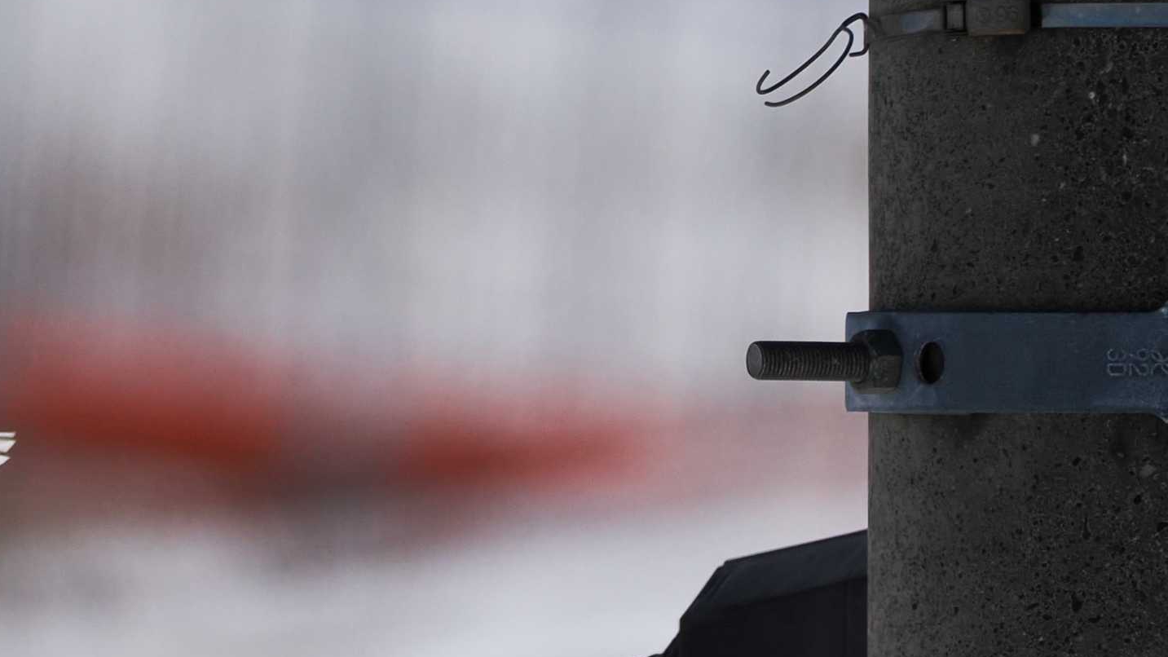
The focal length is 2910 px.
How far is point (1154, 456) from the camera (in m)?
1.294
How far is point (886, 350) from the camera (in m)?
1.326
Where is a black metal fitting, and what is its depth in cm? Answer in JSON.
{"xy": [831, 360], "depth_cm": 132.2}
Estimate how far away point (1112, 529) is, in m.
1.292
